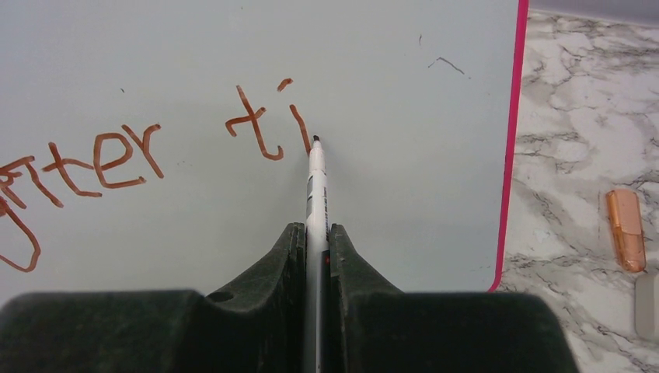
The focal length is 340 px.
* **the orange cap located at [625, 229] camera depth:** 0.339 meters
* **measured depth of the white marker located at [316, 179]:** 0.157 meters
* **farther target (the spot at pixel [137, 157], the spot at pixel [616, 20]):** the spot at pixel [616, 20]
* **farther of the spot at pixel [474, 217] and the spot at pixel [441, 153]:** the spot at pixel [474, 217]
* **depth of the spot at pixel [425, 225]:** 0.242 meters
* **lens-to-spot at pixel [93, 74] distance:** 0.159 meters
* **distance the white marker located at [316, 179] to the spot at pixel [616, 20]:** 0.543 meters
